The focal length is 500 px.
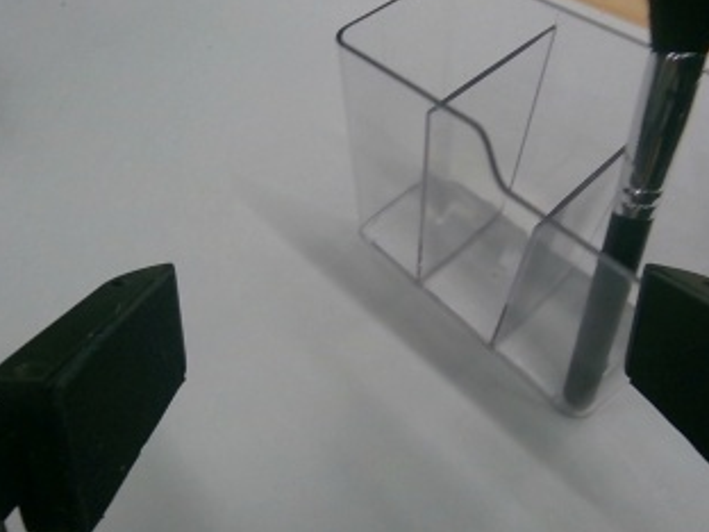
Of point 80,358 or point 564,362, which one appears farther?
point 564,362

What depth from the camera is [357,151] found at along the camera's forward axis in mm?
186

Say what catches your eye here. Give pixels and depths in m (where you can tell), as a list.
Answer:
- clear acrylic organizer (469, 208)
- makeup brush (630, 208): 0.144 m

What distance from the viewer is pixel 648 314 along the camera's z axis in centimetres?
8.8

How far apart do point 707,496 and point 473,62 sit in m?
0.175

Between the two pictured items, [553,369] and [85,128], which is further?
[85,128]

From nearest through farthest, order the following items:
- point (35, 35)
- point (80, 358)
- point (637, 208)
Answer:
point (80, 358) → point (637, 208) → point (35, 35)

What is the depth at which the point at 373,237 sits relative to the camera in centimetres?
22.7

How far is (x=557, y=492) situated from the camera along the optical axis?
0.170 meters

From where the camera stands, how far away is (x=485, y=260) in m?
0.163

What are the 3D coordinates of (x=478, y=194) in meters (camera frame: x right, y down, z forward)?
(0.036, -0.021, 0.143)

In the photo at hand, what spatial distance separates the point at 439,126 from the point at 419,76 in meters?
0.063

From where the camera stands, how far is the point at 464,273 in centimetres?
18.1

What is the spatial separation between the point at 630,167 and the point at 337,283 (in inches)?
4.93

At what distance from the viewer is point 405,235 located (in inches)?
7.80

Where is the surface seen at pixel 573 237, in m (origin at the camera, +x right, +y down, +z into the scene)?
(0.055, -0.007, 0.123)

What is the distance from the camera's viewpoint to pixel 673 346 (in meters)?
0.083
